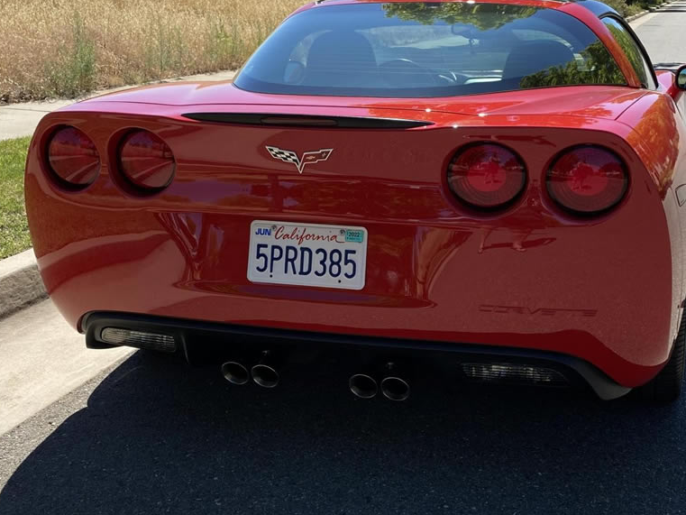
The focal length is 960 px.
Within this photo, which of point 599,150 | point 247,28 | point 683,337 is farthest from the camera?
point 247,28

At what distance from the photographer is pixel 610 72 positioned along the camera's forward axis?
3.33 m

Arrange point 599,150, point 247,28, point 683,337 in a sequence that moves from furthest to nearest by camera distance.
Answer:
point 247,28, point 683,337, point 599,150

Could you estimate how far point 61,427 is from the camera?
323 cm

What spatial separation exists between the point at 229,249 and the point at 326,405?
0.86m

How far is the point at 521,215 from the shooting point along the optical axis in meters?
2.45

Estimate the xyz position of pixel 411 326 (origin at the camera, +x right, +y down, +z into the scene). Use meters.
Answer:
(0.19, 0.18, 2.59)

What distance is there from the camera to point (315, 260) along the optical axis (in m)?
2.64

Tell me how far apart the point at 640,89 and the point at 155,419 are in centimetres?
200

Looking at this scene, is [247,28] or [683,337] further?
[247,28]

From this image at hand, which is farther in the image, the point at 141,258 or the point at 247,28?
the point at 247,28

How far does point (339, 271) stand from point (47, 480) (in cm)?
108

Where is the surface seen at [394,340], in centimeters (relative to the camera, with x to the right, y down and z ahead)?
(14, 23, 262)

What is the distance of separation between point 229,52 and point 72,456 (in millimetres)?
11633

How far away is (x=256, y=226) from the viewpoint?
2659mm

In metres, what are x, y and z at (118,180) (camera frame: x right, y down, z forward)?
(-0.65, -0.22, 2.82)

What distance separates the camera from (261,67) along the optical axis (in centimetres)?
346

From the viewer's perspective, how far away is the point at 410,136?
2.52m

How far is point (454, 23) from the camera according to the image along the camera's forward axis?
11.5ft

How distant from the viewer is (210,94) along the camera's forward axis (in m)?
3.12

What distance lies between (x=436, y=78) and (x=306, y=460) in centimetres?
127

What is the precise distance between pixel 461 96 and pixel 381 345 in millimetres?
808

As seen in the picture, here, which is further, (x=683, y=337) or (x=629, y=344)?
(x=683, y=337)
